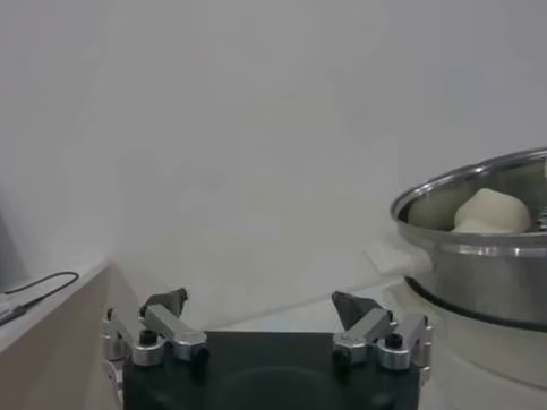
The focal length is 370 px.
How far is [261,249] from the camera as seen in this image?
73.7 centimetres

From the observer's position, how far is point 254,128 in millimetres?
707

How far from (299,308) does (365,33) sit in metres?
0.519

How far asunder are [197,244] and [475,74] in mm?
593

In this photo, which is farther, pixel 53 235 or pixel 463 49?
pixel 53 235

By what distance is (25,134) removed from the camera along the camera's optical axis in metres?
0.720

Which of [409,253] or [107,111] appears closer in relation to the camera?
[409,253]

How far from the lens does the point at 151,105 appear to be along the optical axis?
70.7 centimetres

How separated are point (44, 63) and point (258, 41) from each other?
42.4 centimetres

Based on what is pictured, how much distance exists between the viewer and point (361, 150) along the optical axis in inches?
27.87

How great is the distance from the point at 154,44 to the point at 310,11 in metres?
0.294

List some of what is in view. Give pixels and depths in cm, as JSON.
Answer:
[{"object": "pot", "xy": [516, 256], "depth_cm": 27.2}]

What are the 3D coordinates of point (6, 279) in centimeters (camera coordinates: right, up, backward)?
(-57.2, -15.9, -75.0)

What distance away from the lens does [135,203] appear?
0.731m

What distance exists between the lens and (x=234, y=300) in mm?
750

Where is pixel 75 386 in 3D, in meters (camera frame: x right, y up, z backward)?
(-0.439, -0.403, -0.785)

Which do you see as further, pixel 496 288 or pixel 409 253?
pixel 409 253

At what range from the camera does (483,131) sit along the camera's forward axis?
69.7cm
